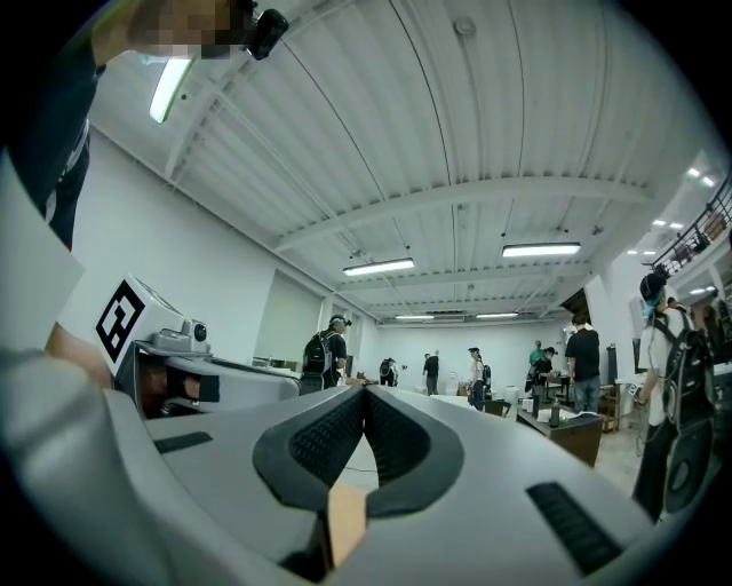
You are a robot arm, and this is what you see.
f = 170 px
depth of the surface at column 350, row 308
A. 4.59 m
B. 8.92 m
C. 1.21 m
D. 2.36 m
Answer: A
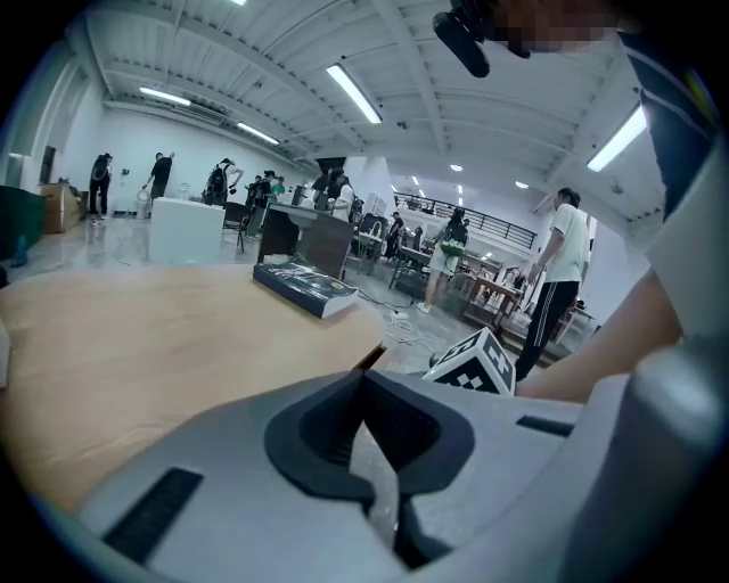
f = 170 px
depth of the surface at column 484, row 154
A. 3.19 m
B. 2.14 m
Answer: B
